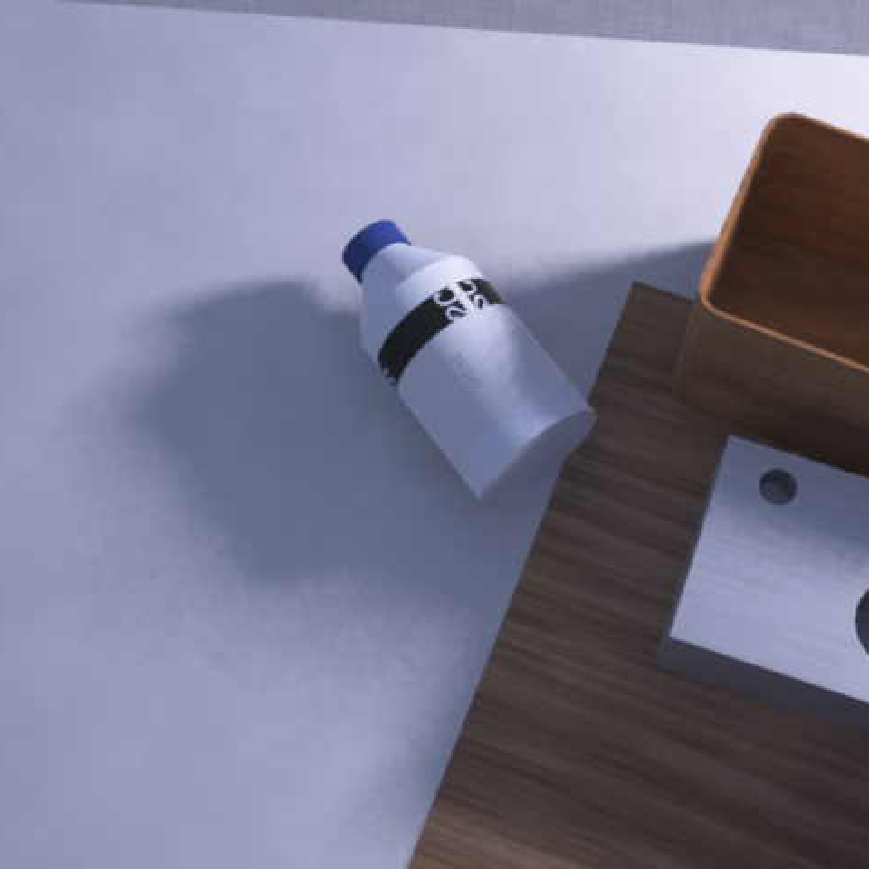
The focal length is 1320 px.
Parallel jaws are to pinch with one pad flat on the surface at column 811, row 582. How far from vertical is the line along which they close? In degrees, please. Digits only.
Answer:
0
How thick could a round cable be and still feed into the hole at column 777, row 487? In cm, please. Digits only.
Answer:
1.6
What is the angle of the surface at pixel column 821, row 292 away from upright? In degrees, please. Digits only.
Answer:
90
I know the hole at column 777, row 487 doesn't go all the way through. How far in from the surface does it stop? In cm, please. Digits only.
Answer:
1.8
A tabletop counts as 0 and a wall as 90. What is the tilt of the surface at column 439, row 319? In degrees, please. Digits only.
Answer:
6
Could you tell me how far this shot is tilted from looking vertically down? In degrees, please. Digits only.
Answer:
21
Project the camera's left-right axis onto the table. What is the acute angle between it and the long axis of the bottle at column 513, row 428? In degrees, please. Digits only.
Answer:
55
